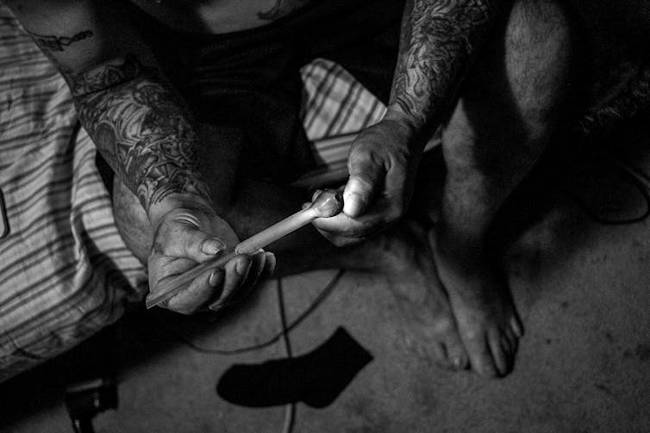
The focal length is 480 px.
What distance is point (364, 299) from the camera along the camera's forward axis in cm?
98

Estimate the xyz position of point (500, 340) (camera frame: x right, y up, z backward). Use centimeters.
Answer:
(31, -22, -85)

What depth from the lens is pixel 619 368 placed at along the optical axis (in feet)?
2.63

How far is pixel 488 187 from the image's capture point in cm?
77

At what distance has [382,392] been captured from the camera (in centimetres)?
88

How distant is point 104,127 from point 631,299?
0.91 metres

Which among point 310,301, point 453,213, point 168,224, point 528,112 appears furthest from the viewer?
point 310,301

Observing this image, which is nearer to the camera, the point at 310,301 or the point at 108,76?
the point at 108,76

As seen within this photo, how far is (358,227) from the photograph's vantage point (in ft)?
1.65

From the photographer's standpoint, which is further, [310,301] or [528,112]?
[310,301]

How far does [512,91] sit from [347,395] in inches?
23.1

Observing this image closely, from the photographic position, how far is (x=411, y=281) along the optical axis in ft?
2.95

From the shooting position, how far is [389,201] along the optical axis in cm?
52

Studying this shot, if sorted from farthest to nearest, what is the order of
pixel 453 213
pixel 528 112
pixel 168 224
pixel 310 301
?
1. pixel 310 301
2. pixel 453 213
3. pixel 528 112
4. pixel 168 224

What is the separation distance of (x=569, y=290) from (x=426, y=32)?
550mm

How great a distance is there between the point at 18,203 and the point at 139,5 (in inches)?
15.1

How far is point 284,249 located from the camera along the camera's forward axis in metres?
0.78

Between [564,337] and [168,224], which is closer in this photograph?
[168,224]

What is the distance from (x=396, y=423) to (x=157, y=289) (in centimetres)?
55

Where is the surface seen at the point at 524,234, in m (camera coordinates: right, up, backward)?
(0.39, -0.04, -0.96)

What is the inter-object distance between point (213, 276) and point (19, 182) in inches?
22.7

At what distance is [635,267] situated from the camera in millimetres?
879

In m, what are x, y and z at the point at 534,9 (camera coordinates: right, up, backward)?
(0.28, 0.28, -0.65)
